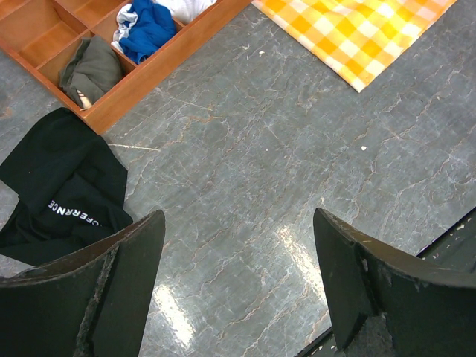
Tell me the width of the grey-green cloth at pixel x=93, y=71 in the real world. Measure in millimetres. 75mm
Say how far the grey-green cloth at pixel x=93, y=71 is from the blue cloth at pixel x=154, y=29. Measure in millimetres. 92mm
